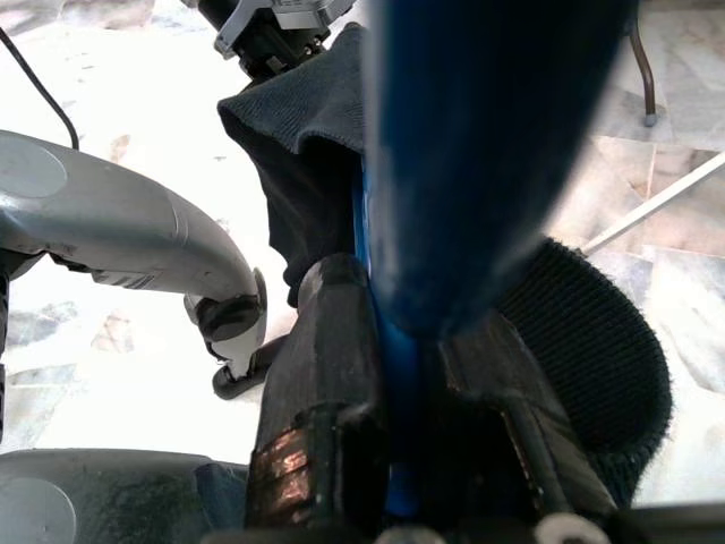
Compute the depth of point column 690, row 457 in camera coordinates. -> roughly 80.3 cm
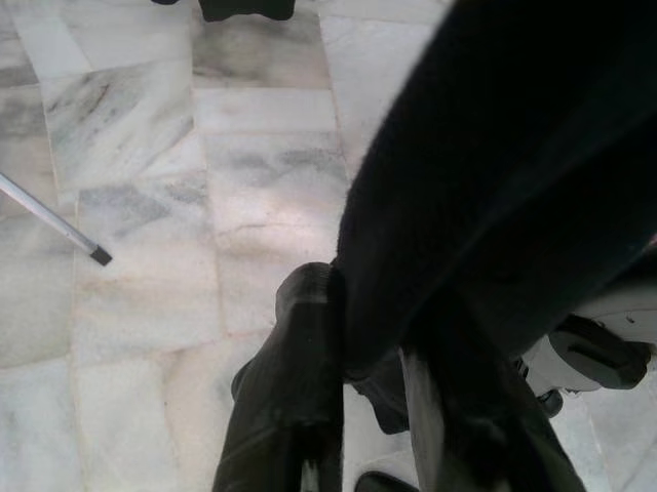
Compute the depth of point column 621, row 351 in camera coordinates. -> roughly 28.0 cm
